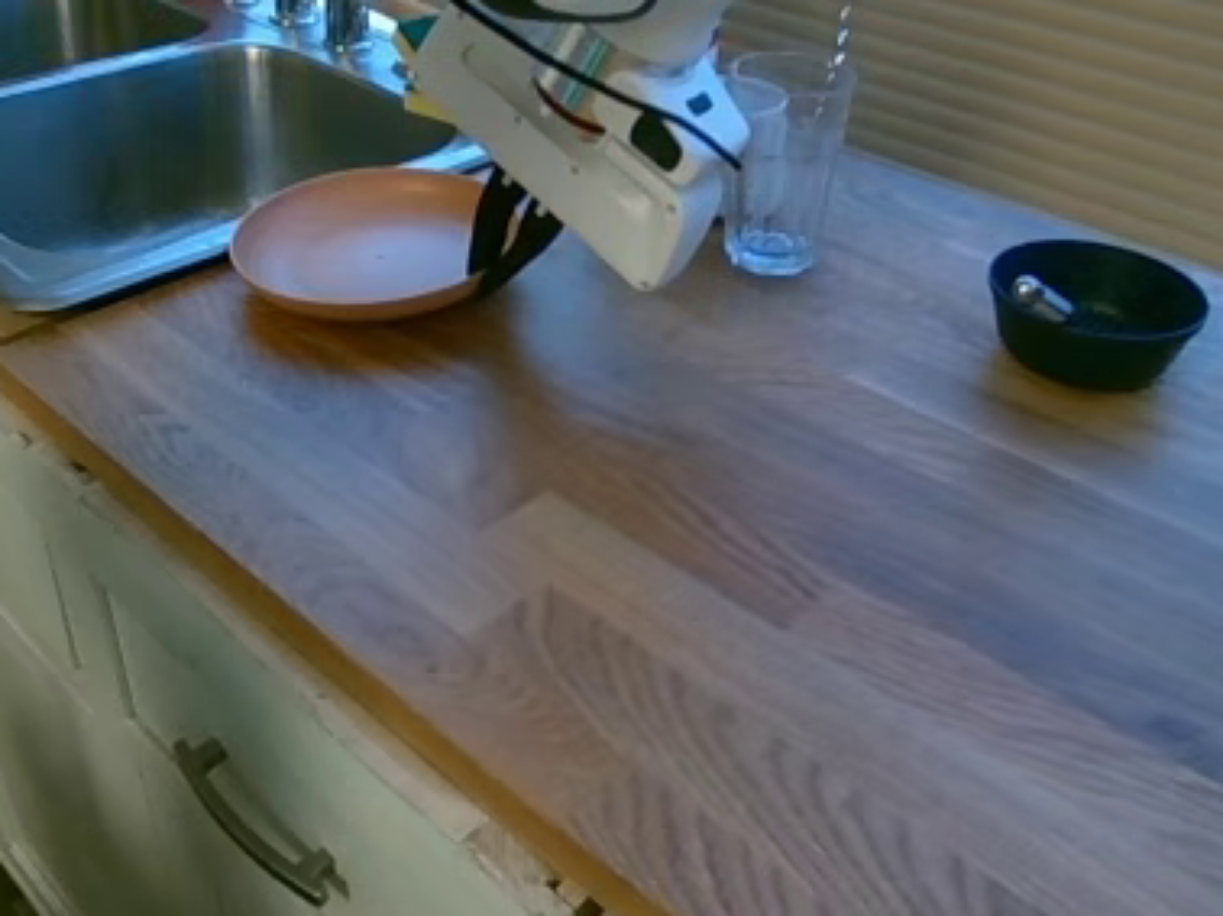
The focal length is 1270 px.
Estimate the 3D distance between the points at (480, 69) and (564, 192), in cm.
8.4
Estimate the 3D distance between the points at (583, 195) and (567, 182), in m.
0.012
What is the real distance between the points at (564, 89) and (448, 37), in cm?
10.0
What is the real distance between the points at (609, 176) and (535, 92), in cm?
6.3
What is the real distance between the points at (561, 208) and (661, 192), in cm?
7.4
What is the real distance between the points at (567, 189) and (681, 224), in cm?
7.6
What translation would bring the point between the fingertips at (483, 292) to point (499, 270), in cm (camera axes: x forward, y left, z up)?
-3.1, -1.2, 1.2
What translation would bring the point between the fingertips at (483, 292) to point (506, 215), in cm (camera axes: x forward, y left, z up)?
-5.2, -1.6, 4.3
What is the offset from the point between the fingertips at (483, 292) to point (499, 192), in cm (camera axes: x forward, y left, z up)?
-5.6, -1.3, 5.6
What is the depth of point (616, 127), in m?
0.655
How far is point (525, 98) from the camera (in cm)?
70.8
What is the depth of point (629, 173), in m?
0.688
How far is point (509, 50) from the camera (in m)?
0.698
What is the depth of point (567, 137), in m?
0.702
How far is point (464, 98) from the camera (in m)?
0.730
